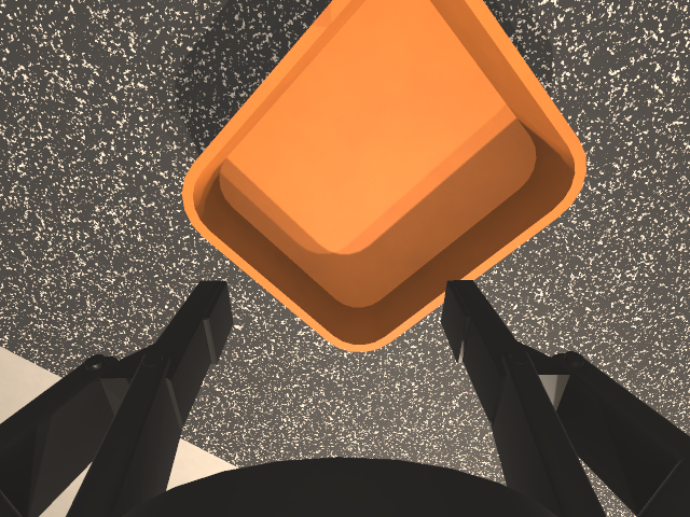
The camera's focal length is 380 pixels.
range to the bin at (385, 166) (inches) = 11.0
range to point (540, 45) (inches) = 9.8
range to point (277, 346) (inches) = 13.9
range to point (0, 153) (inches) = 11.2
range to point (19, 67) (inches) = 10.2
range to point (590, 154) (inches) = 10.9
